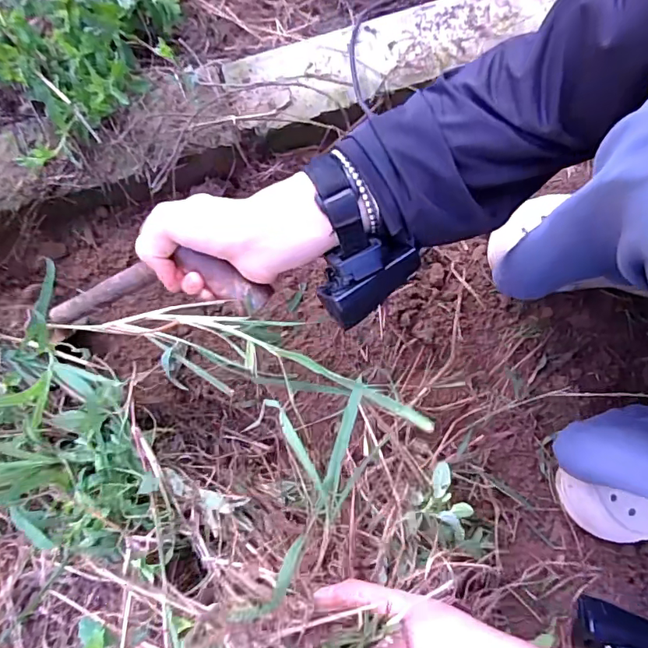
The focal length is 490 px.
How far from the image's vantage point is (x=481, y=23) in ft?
1.652

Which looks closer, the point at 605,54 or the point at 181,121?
the point at 605,54

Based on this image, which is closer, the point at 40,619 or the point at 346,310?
the point at 346,310

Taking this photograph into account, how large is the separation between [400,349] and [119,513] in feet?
0.968

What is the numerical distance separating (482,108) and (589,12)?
0.068 metres

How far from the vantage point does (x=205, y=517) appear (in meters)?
0.376

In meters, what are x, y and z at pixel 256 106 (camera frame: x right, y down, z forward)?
(-0.065, -0.214, 0.498)

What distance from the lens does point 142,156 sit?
482 millimetres

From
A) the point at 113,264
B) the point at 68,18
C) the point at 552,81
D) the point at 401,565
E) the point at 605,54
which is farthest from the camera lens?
the point at 113,264

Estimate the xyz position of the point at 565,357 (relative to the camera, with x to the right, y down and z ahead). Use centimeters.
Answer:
(25.7, 3.5, 50.0)

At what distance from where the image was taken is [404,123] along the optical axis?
0.304 meters

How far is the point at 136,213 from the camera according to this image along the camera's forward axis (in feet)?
1.730

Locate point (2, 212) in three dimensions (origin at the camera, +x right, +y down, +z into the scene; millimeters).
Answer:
(-299, -103, 483)

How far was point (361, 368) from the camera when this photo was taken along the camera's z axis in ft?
1.665

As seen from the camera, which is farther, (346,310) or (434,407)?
(434,407)

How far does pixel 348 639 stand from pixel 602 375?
1.283 feet

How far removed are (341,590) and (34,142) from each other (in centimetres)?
48.3

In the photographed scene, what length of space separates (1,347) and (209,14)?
0.416 metres

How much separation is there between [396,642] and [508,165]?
29.4cm

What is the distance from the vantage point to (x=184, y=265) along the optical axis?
352 millimetres

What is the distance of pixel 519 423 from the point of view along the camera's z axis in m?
0.494

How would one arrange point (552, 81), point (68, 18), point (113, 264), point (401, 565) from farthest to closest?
1. point (113, 264)
2. point (68, 18)
3. point (401, 565)
4. point (552, 81)

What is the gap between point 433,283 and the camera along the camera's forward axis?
51.8 cm
